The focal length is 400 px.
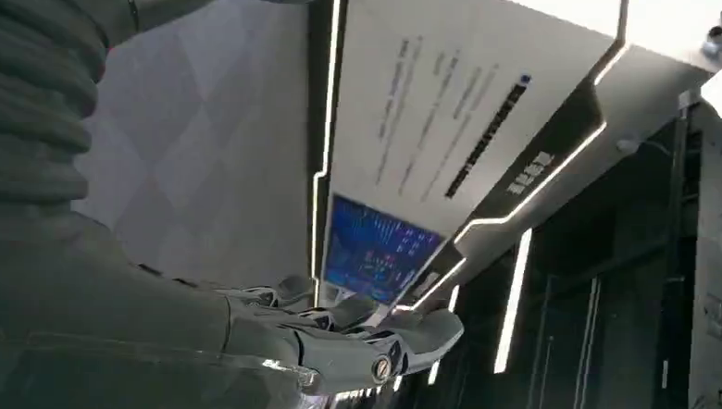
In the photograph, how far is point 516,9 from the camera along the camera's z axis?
240.7cm

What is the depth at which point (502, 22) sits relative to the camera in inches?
97.38

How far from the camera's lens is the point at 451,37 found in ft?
8.572

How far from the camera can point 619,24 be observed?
7.991 ft

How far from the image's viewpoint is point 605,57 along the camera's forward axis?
2.494 m

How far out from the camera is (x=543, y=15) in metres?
2.392
